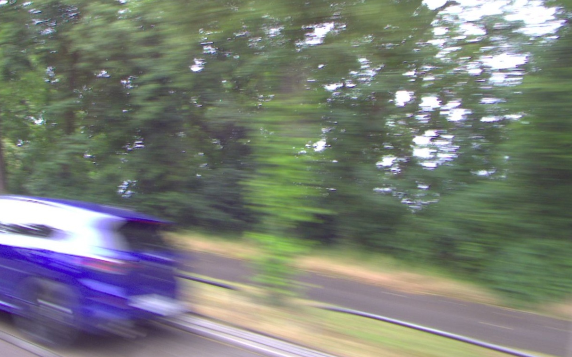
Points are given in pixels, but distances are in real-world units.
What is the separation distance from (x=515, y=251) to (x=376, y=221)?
19.7 feet

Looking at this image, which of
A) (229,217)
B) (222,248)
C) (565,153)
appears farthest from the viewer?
(229,217)

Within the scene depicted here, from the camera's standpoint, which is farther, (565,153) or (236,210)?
(236,210)

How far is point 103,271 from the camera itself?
14.1 ft

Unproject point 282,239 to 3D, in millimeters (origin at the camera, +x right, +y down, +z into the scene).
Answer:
(-63, 903, 7113)

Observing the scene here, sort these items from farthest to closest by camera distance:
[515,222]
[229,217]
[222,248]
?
[229,217] > [222,248] > [515,222]

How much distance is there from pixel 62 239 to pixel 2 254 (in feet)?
2.87

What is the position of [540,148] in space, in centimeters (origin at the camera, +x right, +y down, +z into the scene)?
(516, -55, 1028)

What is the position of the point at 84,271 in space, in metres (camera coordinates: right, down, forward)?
(-1.95, 0.86, 4.26)

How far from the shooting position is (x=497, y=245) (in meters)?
12.8

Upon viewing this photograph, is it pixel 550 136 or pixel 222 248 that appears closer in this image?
pixel 550 136

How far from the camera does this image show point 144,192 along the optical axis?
15800 mm

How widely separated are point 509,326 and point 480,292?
187 cm

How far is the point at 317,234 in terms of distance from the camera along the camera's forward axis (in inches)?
666

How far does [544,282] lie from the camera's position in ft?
32.5

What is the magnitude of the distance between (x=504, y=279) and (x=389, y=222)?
21.8 ft

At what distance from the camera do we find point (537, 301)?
391 inches

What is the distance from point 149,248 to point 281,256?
2.67 m

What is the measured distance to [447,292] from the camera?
10532 mm

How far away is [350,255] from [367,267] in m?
0.75

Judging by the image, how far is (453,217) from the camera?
43.5 ft

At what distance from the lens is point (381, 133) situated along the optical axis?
567 inches

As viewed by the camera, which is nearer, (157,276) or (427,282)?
(157,276)
